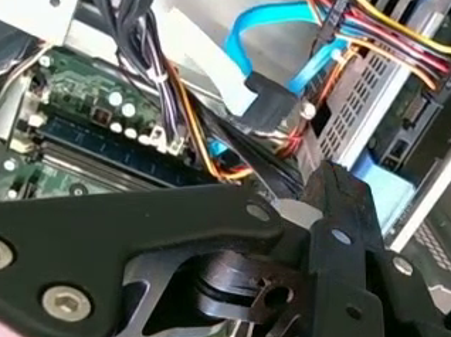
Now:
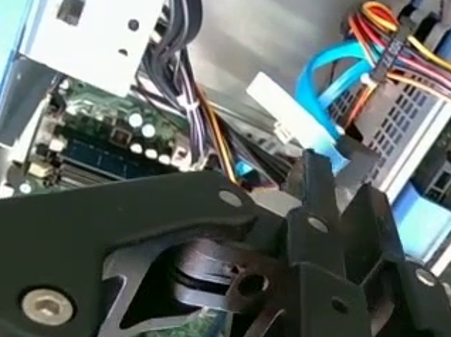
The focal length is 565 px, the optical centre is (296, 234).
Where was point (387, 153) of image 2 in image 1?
[349, 125]
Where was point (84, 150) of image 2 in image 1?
[65, 128]
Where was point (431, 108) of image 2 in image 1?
[389, 75]
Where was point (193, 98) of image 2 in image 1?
[161, 70]
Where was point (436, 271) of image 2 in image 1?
[399, 249]
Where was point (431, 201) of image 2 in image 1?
[388, 170]
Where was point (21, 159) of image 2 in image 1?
[5, 136]
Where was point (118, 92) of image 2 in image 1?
[53, 41]
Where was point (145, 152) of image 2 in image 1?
[124, 131]
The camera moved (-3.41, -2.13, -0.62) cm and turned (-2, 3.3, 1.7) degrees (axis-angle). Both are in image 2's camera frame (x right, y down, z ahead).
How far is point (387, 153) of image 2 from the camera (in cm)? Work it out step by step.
Same point in image 1: (349, 125)
Lens distortion: small
Corrected for the turn = (349, 125) rotated by (2, -3.3, -1.7) degrees = (313, 104)
Shift in x = 313 - 387 = -74 px
Pixels from centre = 313 - 296 = 17 px
Depth = (focal length * move right - pixels from centre * move ahead) / shift = (565 * (-3.41) - 17 * (-0.62)) / (-74) = (-1926.65 - (-10.54)) / (-74) = -1916.11 / (-74) = 25.9 cm
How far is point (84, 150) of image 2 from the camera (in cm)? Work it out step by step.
Same point in image 1: (65, 128)
Lens distortion: small
Corrected for the turn = (65, 128) rotated by (2, -3.3, -1.7) degrees = (21, 112)
Shift in x = 21 - 84 = -63 px
Pixels from centre = 21 - 296 = -275 px
Depth = (focal length * move right - pixels from centre * move ahead) / shift = (565 * (-3.41) - (-275) * (-0.62)) / (-63) = (-1926.65 - 170.5) / (-63) = -2097.15 / (-63) = 33.3 cm
